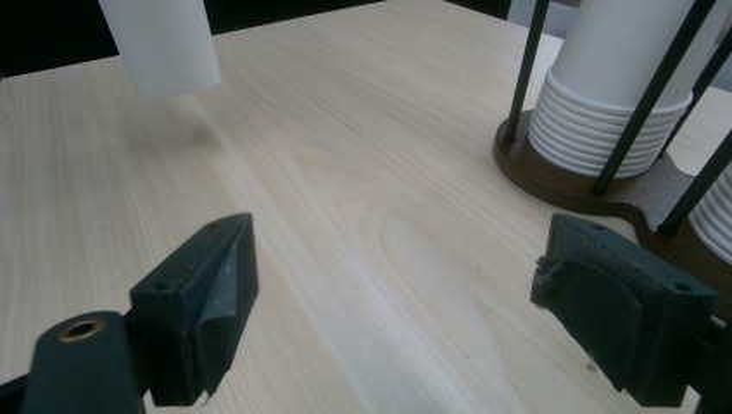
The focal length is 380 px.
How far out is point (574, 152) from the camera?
0.216m

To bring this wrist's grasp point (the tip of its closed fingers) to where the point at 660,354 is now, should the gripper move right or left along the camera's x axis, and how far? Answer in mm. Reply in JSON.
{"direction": "right", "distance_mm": 43}

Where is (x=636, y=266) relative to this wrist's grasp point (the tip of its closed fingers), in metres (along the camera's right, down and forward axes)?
(0.042, 0.005, -0.042)

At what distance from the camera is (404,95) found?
323 millimetres

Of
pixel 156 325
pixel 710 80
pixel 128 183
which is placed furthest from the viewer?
pixel 128 183

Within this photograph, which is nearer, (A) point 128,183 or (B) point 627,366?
(B) point 627,366

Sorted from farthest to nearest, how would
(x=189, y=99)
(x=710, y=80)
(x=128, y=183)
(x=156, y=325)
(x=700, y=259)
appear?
(x=189, y=99) → (x=128, y=183) → (x=710, y=80) → (x=700, y=259) → (x=156, y=325)

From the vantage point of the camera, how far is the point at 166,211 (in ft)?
0.726

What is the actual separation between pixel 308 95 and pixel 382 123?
78 millimetres

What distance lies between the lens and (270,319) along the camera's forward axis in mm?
169

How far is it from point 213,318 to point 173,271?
1.1cm

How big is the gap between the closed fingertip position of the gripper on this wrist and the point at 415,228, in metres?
0.099

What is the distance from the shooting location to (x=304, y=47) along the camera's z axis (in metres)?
0.404

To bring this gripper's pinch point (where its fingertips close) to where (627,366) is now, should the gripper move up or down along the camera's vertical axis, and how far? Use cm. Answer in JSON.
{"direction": "down", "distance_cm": 2.4}

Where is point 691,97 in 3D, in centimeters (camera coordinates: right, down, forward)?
(17.3, -5.8, 19.8)

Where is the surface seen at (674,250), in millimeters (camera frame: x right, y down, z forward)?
(150, 21, 181)

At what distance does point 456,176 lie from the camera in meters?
0.242

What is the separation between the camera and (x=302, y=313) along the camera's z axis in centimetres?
17.1

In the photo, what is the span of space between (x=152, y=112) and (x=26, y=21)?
0.237m

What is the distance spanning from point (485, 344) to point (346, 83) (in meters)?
0.257

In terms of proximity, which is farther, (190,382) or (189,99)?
(189,99)

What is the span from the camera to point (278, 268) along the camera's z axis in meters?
0.190

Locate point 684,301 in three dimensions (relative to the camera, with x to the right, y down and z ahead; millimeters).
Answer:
(53, 16, 62)

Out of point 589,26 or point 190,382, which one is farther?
point 589,26

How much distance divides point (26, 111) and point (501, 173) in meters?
0.379

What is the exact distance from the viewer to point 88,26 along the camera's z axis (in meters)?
0.423

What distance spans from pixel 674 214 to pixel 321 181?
7.40 inches
